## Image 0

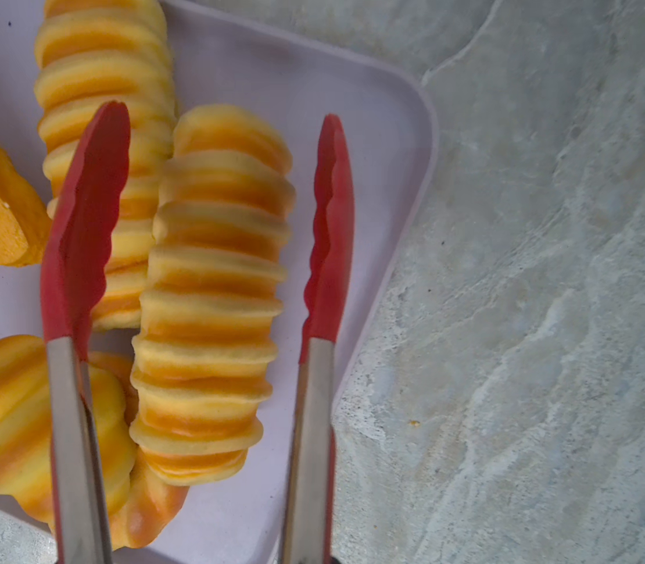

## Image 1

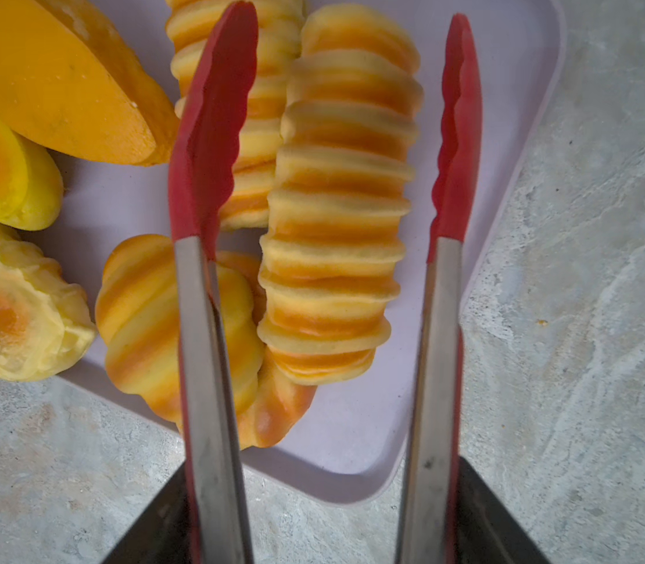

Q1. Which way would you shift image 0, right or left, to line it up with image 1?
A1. right

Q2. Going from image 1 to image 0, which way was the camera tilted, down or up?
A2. up

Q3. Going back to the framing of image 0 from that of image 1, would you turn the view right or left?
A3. right

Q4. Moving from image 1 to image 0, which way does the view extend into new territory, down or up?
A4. up

